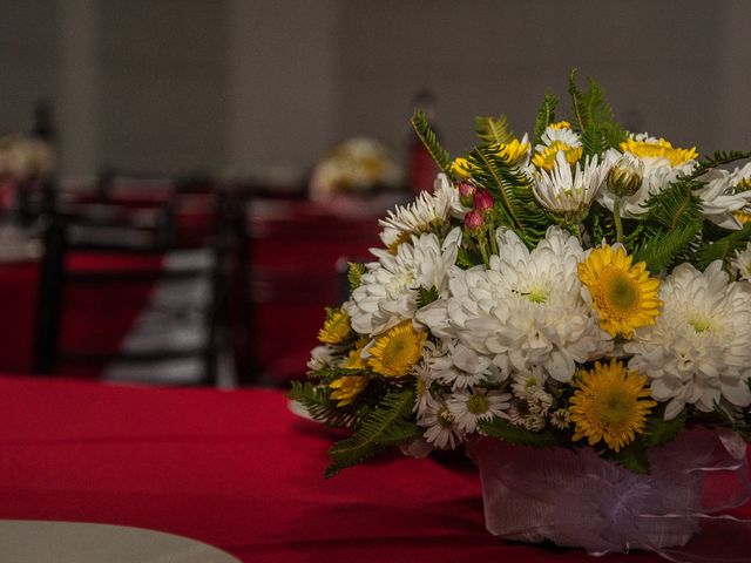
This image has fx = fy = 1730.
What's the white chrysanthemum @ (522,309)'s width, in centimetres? My estimate is 11.9 centimetres.
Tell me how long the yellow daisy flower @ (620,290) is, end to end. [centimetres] It comes to about 5.5 centimetres.
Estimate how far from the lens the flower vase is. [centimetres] 110.2 centimetres.
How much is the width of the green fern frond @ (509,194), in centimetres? The green fern frond @ (509,194): about 2.7 centimetres.
